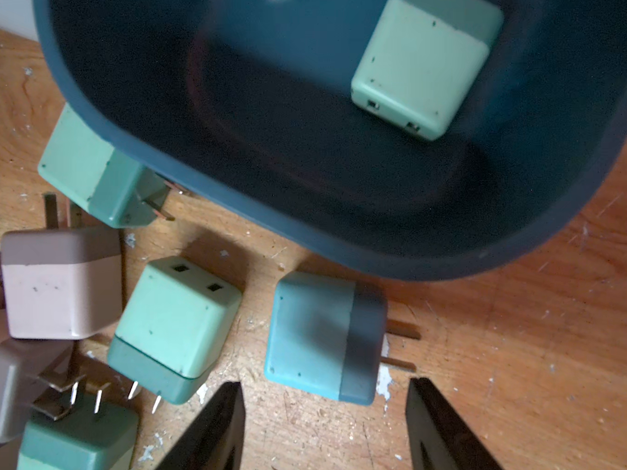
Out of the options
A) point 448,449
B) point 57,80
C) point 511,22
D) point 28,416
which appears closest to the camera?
point 448,449

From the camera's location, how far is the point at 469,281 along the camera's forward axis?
0.458ft

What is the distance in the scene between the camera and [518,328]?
0.138 meters

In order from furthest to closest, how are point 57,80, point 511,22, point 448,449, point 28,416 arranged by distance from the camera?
point 28,416 → point 511,22 → point 57,80 → point 448,449

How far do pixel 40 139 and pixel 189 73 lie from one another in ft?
0.309

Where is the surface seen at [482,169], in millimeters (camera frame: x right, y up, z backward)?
(71, 26, -126)

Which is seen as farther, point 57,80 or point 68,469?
point 68,469

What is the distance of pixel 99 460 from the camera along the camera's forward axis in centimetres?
14.4

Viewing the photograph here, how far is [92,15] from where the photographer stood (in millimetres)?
101

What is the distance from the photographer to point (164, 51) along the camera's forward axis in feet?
0.432

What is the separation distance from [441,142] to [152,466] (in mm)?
208

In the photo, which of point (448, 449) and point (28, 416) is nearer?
point (448, 449)

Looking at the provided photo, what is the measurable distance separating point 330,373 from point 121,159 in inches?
4.68

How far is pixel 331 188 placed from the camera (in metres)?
0.141

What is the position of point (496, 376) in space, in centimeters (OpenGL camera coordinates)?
(8.3, -5.9, -14.0)

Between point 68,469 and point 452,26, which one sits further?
point 68,469

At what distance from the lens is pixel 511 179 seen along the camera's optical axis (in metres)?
0.101

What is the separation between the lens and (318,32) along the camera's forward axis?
0.458ft

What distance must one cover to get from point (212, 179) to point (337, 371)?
0.274ft

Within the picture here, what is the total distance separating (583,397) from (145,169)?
0.211 meters

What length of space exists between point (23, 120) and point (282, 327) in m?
0.175

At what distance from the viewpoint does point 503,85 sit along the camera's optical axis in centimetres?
12.8

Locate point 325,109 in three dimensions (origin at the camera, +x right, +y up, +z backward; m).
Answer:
(0.006, 0.054, -0.142)
